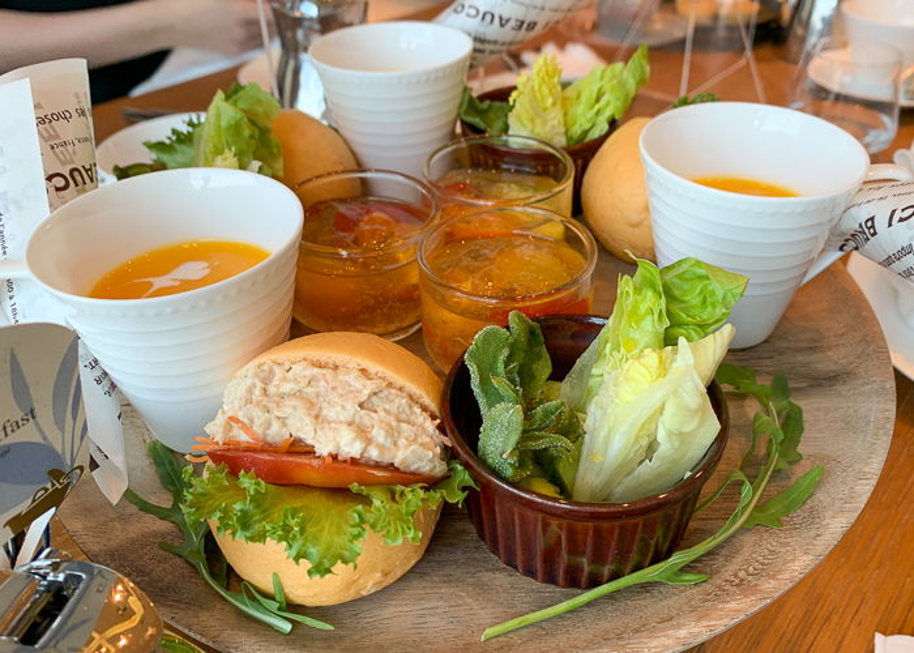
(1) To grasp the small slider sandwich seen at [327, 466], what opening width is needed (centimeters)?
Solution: Approximately 7.6 centimetres.
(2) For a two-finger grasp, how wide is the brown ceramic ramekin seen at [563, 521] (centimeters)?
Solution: 8.6 centimetres, roughly.
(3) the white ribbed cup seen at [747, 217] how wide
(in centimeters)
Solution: I'd estimate 9.0 centimetres.
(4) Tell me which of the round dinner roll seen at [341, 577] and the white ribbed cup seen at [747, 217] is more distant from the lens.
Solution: My answer is the white ribbed cup.
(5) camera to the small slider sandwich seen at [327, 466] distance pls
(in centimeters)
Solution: Around 37.1 centimetres.
